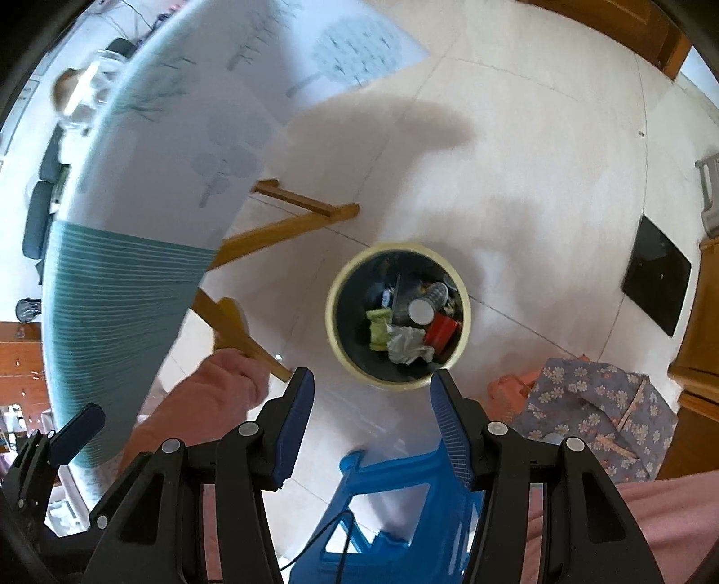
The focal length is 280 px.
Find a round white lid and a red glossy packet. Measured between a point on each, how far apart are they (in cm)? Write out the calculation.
Round white lid: pixel (420, 310), depth ≈ 56.0 cm
Red glossy packet: pixel (443, 331), depth ≈ 58.3 cm
Offset in the image plane ≈ 7.2 cm
Depth offset = 58.3 − 56.0 = 2.3 cm
Total distance = √(offset in the image plane² + depth offset²) = √(7.2² + 2.3²) = 7.6 cm
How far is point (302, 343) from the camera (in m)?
0.82
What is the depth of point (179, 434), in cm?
31.0
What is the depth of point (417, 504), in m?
0.67
